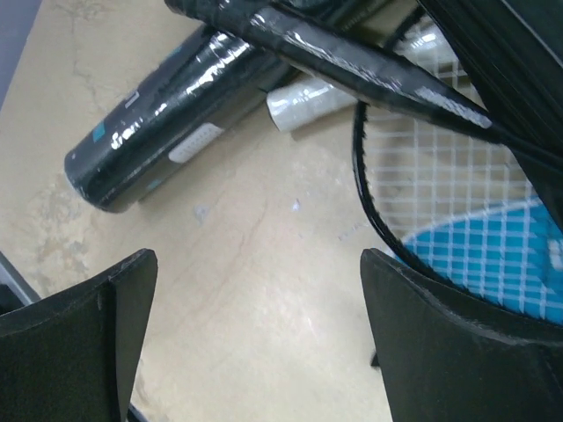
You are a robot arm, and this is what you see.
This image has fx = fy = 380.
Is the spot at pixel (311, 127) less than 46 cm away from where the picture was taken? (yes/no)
Yes
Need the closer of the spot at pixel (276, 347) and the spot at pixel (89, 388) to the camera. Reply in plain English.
The spot at pixel (89, 388) is the nearer one.
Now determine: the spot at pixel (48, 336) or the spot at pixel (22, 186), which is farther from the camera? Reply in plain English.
The spot at pixel (22, 186), I'd say.
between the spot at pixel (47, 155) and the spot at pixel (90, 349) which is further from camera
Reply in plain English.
The spot at pixel (47, 155) sits farther back.
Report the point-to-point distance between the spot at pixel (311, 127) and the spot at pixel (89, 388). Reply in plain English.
I'd say 22.5 cm.
